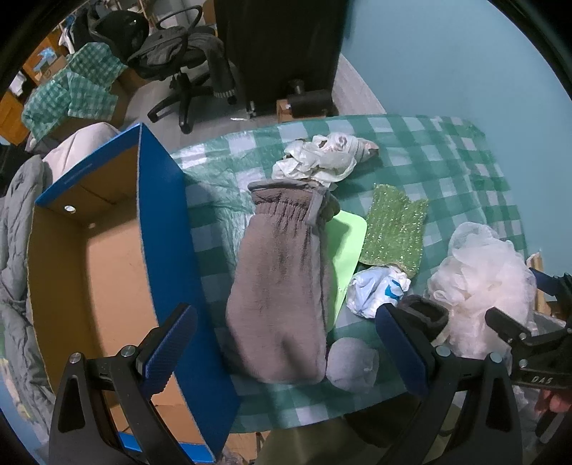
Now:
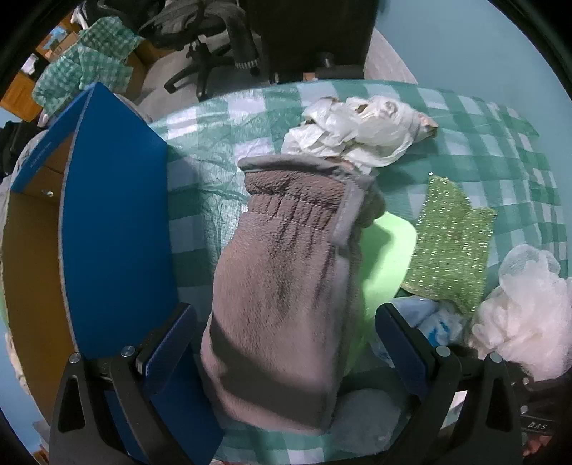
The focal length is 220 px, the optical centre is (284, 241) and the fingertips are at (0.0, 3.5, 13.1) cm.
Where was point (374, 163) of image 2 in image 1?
[332, 180]
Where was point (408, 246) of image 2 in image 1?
[362, 233]
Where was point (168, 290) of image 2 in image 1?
[194, 280]
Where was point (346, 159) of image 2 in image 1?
[313, 179]
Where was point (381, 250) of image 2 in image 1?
[343, 236]
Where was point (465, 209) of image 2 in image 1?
[403, 203]
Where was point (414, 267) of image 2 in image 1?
[366, 247]
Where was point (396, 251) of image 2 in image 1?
[353, 236]
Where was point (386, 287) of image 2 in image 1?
[349, 260]
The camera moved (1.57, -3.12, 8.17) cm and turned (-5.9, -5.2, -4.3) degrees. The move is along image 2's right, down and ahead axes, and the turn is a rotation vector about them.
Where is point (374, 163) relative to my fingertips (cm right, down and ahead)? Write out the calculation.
In image 1: (332, 180)
Lens distortion: too large to triangulate
Depth: about 14.2 cm
Right of the camera: about 6.5 cm
Down from the camera: about -5.6 cm
Offset = (right, down, depth) - fingertips = (6.5, -5.6, 14.2) - (0.0, 3.5, 13.1) = (6.5, -9.1, 1.1) cm
Between the fingers? no
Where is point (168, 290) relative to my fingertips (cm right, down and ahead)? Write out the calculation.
In image 1: (194, 280)
Lens distortion: too large to triangulate
Depth: about 17.3 cm
Right of the camera: about -10.3 cm
Down from the camera: about 4.4 cm
Offset = (right, down, depth) - fingertips = (-10.3, 4.4, 17.3) - (0.0, 3.5, 13.1) = (-10.3, 0.9, 4.2) cm
Between the fingers? no
